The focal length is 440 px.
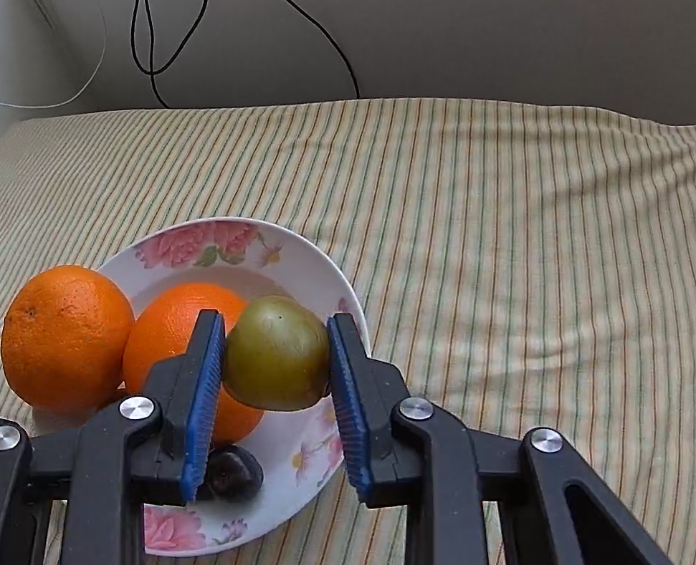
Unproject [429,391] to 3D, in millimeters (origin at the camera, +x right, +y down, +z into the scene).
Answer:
(39, 52, 202)

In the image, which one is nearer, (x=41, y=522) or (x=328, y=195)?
(x=41, y=522)

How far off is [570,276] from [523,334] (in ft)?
0.144

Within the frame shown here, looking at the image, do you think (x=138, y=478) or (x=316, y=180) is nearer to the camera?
(x=138, y=478)

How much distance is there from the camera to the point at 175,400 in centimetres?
8.2

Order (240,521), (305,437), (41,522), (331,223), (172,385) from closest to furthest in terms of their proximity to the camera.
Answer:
(41,522), (172,385), (240,521), (305,437), (331,223)

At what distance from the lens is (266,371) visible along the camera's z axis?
0.113 m

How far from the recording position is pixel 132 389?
16.1 centimetres

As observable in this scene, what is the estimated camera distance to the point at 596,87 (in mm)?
388

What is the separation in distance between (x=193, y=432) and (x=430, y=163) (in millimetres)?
238

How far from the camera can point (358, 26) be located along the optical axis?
39.5 centimetres

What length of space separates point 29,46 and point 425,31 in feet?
1.715

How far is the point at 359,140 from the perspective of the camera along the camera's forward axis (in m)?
0.294

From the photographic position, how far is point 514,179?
0.256 m

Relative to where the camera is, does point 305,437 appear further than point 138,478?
Yes

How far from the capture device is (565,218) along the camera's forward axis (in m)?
0.236

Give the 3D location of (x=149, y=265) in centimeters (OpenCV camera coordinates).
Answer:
(-11.4, -0.8, 23.7)

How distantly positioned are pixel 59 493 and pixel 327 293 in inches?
6.07

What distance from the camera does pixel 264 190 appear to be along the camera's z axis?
28.6 centimetres

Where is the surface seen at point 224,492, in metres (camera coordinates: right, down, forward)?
(-0.044, 0.084, 0.155)

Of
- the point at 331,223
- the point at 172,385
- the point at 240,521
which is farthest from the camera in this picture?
the point at 331,223

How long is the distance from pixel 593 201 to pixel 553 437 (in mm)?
206

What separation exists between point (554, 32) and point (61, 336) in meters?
0.464
